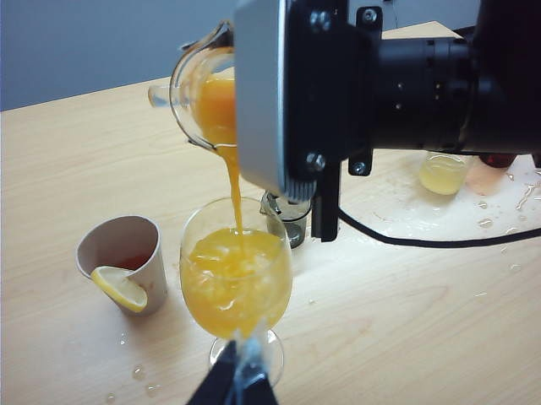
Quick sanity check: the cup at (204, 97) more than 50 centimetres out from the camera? no
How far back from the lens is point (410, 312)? about 41.5 centimetres
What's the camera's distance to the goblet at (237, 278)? about 22.6 centimetres
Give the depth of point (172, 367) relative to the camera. about 37.5 centimetres
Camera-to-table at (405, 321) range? about 40.9 centimetres
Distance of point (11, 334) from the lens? about 39.5 centimetres
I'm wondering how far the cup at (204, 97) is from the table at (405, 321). about 32.2 centimetres
